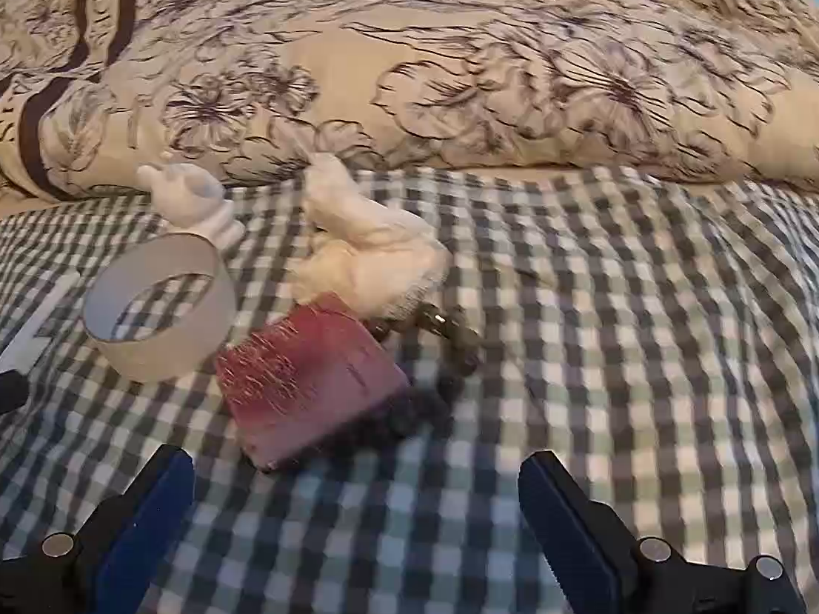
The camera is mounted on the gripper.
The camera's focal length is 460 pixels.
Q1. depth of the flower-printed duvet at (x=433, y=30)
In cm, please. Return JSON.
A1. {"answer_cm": 24.8}

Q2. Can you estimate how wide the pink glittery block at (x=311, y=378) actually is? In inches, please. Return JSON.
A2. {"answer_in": 2.6}

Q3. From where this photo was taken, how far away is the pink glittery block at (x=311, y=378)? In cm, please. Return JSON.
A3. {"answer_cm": 18.1}

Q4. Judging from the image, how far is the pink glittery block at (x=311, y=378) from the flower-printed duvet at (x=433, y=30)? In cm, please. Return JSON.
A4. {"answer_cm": 23.1}

